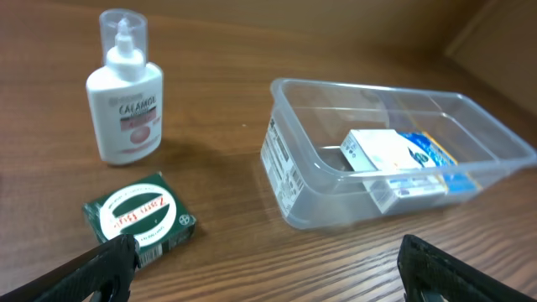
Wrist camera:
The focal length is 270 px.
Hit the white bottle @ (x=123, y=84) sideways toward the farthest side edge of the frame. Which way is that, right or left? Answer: Right.
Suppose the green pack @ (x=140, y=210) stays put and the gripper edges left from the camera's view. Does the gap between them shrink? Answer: Yes.
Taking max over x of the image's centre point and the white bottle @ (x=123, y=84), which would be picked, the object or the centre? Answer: The centre.
